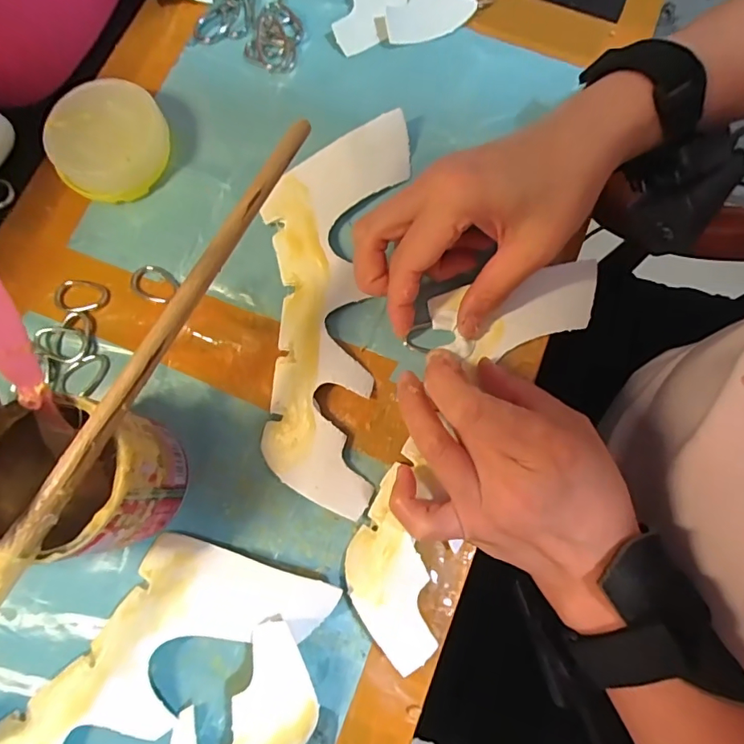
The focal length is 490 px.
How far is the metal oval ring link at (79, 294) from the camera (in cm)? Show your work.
Endpoints: (54, 296), (110, 296)
Real span: about 3.1 cm
Span in the image = 110 - 54 = 56 px
Distance = focal length * real span / span in the image = 490 * 3.1 / 56 = 27.1 cm
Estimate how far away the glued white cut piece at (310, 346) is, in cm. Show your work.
Endpoints: (391, 109), (343, 517)
Real span: about 22.6 cm
Span in the image = sqrt((391 - 343)^2 + (517 - 109)^2) = 411 px
Distance = focal length * real span / span in the image = 490 * 22.6 / 411 = 26.9 cm
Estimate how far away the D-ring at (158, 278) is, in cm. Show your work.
Endpoints: (133, 271), (170, 297)
Real span: about 2.5 cm
Span in the image = sqrt((170 - 133)^2 + (297 - 271)^2) = 45 px
Distance = focal length * real span / span in the image = 490 * 2.5 / 45 = 27.2 cm
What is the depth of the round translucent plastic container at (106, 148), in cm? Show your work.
Endpoints: (42, 140), (170, 140)
Real span: about 7.4 cm
Span in the image = 170 - 42 = 128 px
Distance = focal length * real span / span in the image = 490 * 7.4 / 128 = 28.3 cm
